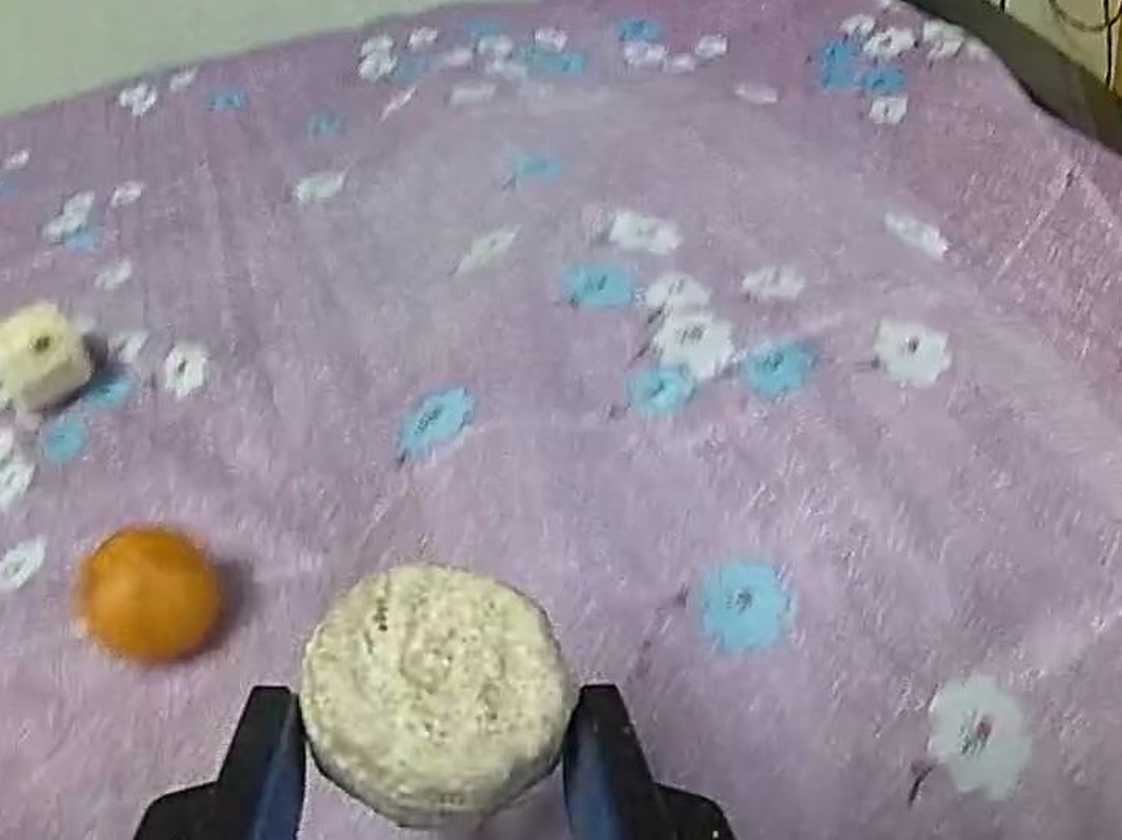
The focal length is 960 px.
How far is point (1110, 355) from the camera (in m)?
0.21
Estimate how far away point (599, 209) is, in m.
0.30
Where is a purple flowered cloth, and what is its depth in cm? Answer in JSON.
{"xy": [975, 522], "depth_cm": 17.8}
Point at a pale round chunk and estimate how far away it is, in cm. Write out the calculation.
Position in the image: (434, 682)
Edge pixels: (304, 713), (567, 673)
Size in pixels = sqrt((567 - 304)^2 + (713 - 673)^2) = 266 px
Actual size ≈ 3.1 cm
Depth = focal length * actual size / size in pixels = 960 * 3.1 / 266 = 11.2 cm
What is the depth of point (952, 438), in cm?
19.6
